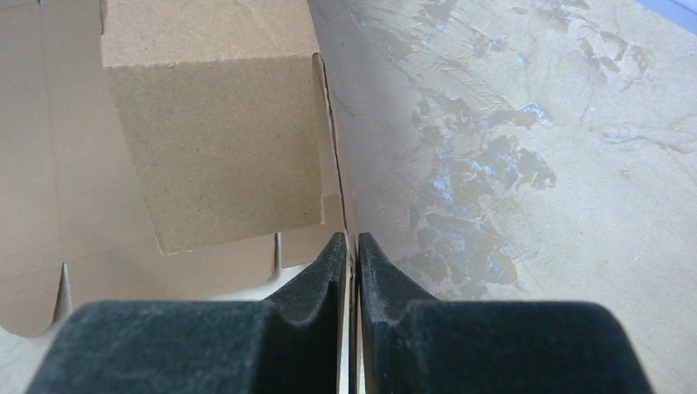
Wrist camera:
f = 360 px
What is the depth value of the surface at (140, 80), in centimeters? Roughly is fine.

9 cm.

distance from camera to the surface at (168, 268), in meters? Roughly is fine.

0.28 m.

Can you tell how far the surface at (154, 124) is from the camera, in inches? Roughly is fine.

4 in.

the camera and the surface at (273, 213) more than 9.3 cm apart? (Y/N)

Y.

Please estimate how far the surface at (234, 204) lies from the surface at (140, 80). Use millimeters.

47 mm.

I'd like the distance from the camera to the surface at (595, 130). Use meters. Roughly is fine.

0.29 m.

